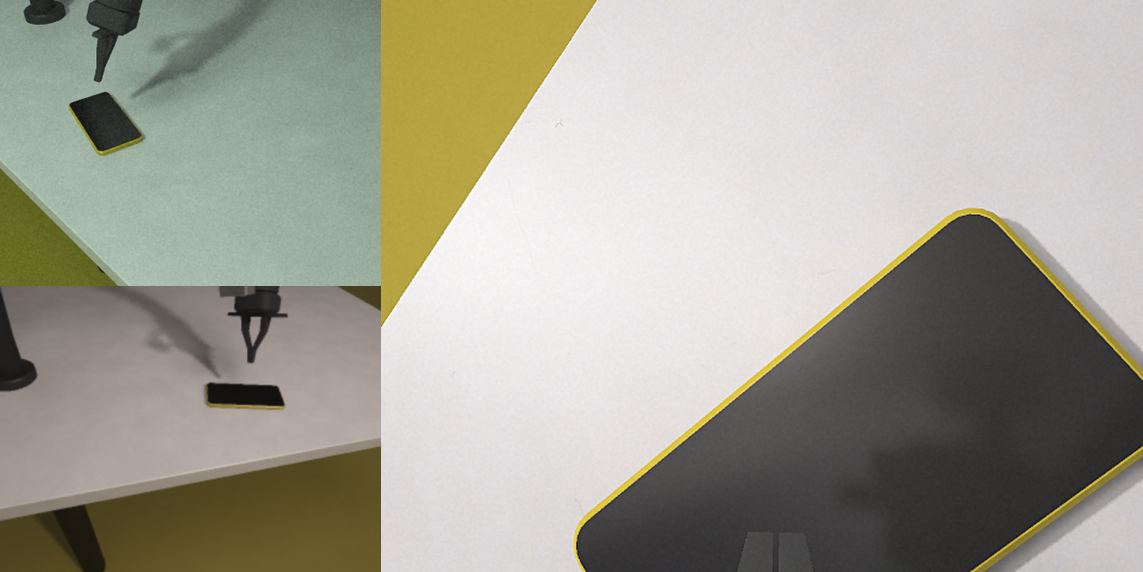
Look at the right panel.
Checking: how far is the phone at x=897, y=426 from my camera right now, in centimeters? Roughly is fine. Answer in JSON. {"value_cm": 17}
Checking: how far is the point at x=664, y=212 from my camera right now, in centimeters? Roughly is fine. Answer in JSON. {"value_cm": 21}
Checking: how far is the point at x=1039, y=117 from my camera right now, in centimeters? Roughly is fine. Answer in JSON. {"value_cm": 18}
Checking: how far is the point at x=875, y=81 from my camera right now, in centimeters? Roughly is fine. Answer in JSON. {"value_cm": 20}
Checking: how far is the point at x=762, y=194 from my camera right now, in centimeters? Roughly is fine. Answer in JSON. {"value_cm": 20}
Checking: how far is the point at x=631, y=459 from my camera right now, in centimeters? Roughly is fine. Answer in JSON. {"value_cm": 20}
